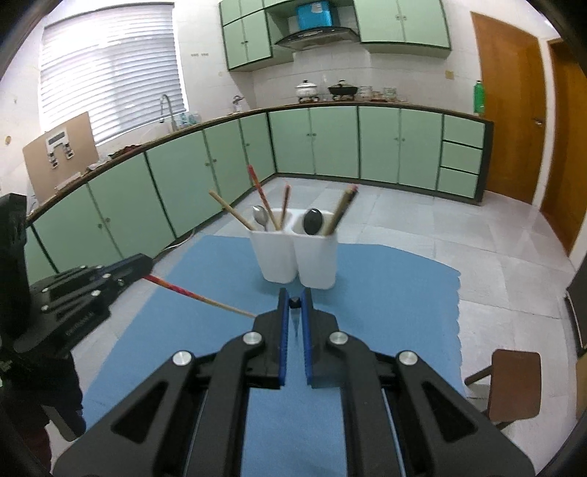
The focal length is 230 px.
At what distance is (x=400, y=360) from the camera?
64 mm

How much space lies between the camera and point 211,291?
0.419 meters

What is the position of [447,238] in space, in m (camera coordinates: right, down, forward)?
(0.983, -0.015, 1.208)

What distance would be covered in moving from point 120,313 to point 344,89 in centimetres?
246.1

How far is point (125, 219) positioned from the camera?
109.5cm

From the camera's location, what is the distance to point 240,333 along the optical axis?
0.335 metres

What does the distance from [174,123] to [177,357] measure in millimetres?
2073

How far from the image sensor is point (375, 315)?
1.097 feet

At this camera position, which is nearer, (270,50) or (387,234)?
(387,234)

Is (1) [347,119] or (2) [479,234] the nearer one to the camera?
(2) [479,234]

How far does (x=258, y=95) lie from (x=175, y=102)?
1194 millimetres

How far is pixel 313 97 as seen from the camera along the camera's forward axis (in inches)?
75.46

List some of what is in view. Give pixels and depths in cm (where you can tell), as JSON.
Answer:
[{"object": "black chopstick", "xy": [294, 302], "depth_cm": 12.3}, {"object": "blue cloth", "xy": [385, 293], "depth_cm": 36.7}, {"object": "small brown stool", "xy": [514, 382]}]

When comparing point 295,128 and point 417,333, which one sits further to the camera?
point 295,128

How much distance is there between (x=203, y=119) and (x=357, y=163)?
1600mm

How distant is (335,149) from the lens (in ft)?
6.308

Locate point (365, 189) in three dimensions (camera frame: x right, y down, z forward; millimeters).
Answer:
(620, -446, 1876)

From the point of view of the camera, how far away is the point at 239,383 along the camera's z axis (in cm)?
5.7
